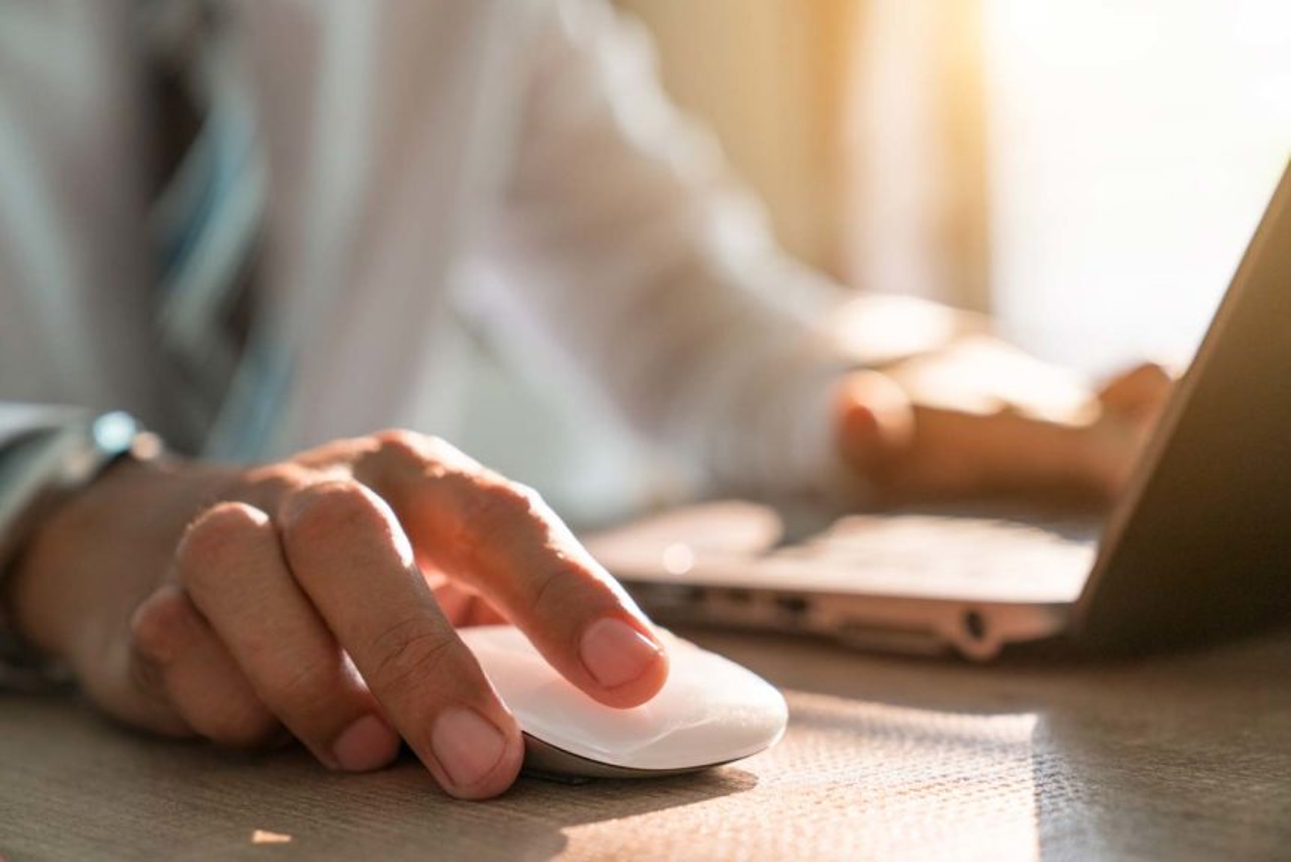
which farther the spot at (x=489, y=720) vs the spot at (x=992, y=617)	spot at (x=992, y=617)
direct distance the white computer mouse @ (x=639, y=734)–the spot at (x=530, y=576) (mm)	51
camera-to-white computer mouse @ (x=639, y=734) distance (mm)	423
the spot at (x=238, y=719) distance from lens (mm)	471
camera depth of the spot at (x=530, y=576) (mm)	453
